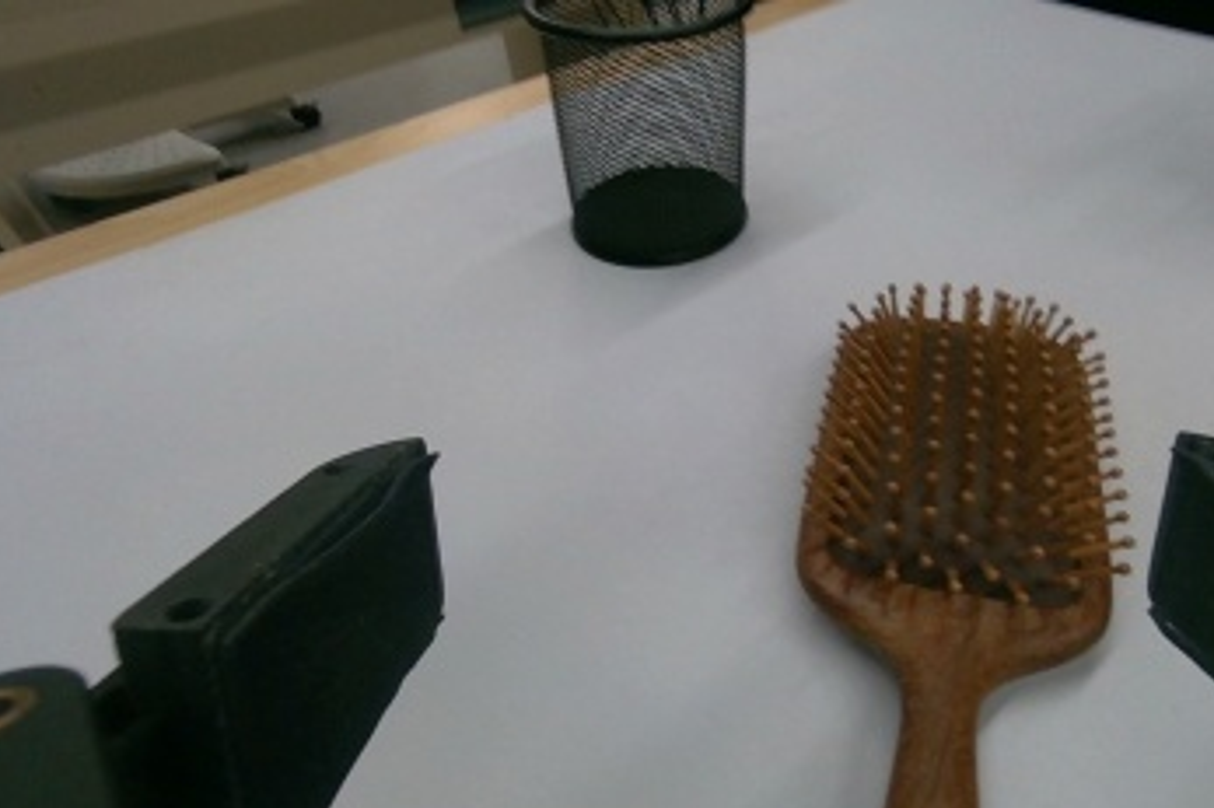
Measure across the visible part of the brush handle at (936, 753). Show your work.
Real span ≈ 1.6 cm
Opposite edges: (899, 753), (975, 755)
Span in the image = sqrt((975 - 899)^2 + (755 - 753)^2) = 76 px
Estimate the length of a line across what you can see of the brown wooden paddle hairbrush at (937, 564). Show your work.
Real span ≈ 7.8 cm
Opposite edges: (798, 544), (1106, 589)
Span in the image = sqrt((1106 - 798)^2 + (589 - 544)^2) = 311 px
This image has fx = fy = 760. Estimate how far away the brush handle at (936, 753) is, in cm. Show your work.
Depth = focal length * real span / span in the image = 760 * 1.6 / 76 = 16.0 cm
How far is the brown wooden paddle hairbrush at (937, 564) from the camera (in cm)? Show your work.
Depth = focal length * real span / span in the image = 760 * 7.8 / 311 = 19.1 cm
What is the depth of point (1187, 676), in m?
0.189
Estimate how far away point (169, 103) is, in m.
1.167
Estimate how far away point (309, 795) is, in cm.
6.5
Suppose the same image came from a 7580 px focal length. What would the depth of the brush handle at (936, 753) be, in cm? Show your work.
Depth = focal length * real span / span in the image = 7580 * 1.6 / 76 = 159.6 cm
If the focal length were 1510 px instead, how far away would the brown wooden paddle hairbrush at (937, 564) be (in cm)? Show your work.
Depth = focal length * real span / span in the image = 1510 * 7.8 / 311 = 37.9 cm
